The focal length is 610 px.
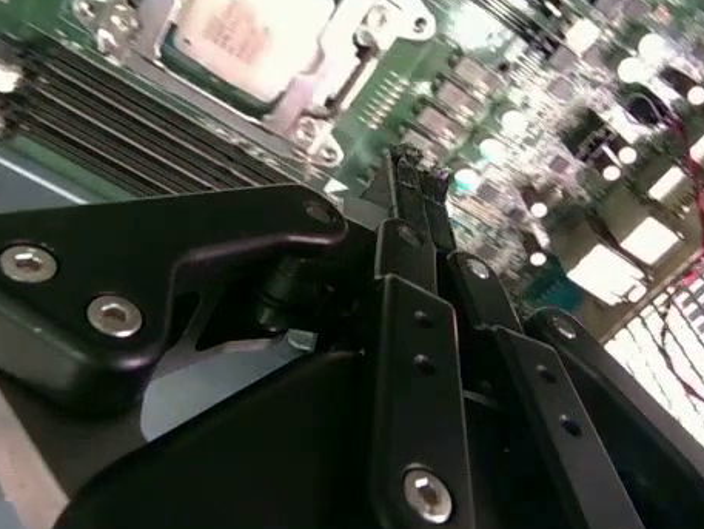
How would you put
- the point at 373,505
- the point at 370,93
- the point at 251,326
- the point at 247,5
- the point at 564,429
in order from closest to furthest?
1. the point at 373,505
2. the point at 564,429
3. the point at 251,326
4. the point at 247,5
5. the point at 370,93

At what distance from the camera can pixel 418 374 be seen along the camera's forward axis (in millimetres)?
83

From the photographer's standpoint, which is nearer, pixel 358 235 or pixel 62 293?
pixel 62 293

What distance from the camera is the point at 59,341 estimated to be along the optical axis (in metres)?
0.07

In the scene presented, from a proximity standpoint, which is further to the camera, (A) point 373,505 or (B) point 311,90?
(B) point 311,90

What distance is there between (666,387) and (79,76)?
0.714ft

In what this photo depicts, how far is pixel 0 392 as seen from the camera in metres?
0.07

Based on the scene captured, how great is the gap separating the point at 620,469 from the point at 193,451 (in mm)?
69

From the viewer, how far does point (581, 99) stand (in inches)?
8.24

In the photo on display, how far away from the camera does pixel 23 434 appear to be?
0.07m

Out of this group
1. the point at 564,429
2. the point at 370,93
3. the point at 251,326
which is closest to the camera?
the point at 564,429

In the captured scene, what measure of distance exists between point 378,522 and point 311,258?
5.5 cm

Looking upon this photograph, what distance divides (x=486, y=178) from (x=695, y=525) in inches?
6.16

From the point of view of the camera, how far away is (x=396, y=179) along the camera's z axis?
0.15m

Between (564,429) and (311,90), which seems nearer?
(564,429)

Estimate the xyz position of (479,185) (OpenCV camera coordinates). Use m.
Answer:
(0.048, -0.030, 0.229)

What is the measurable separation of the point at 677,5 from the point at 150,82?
178 mm

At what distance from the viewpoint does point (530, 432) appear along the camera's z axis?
8.3 cm

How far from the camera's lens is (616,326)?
22.0 centimetres

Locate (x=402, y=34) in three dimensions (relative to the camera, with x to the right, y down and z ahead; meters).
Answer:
(0.017, -0.076, 0.196)

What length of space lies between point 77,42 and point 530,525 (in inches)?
7.90

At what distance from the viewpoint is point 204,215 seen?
98 millimetres

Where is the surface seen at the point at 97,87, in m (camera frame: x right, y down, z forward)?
(-0.087, -0.061, 0.206)
